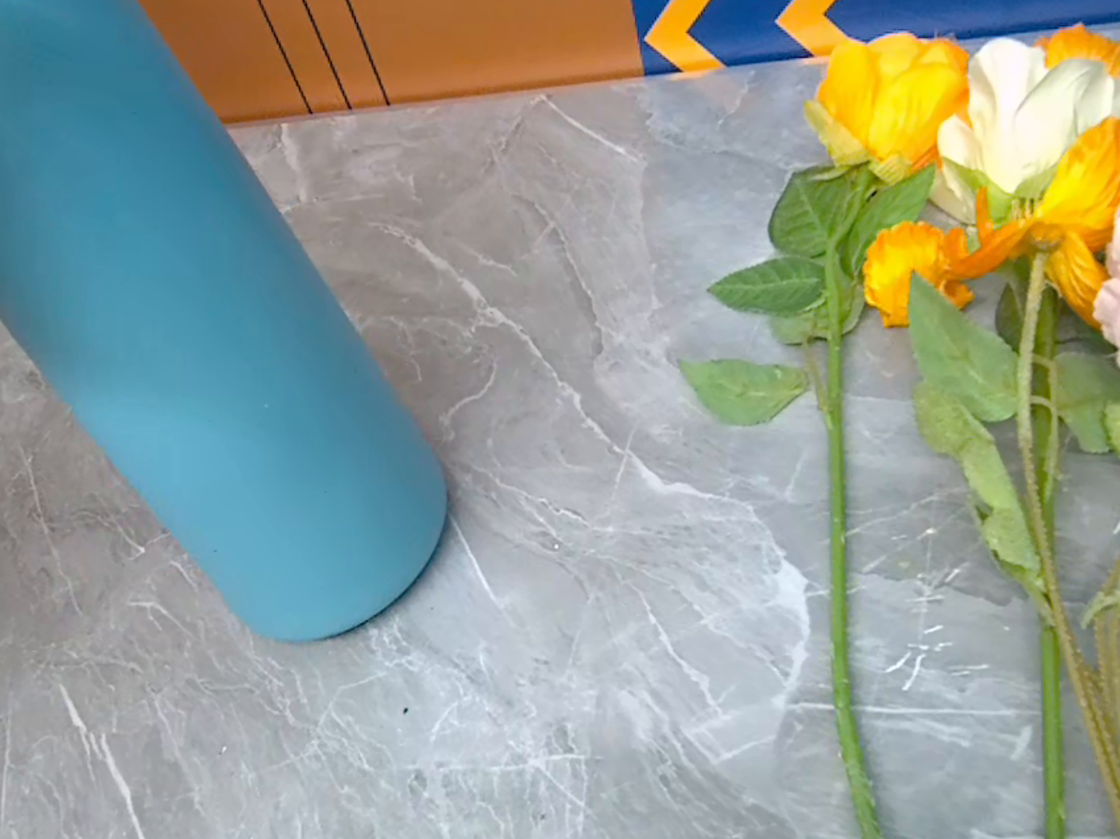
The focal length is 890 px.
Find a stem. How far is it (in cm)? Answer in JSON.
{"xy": [830, 403], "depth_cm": 34.1}
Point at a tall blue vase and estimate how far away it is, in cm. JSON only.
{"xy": [66, 161], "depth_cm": 21.6}
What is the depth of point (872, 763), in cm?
26.2
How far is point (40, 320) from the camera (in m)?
0.239
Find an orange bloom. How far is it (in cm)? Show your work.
Pixel: (891, 90)
Endpoints: (867, 162), (910, 35)
Apparent size = √((910 - 867)² + (162 - 35)²) = 134 px
Real size ≈ 5.6 cm
Depth = focal length · real size / apparent size = 890 · 5.6 / 134 = 37.2 cm
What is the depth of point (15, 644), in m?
0.400
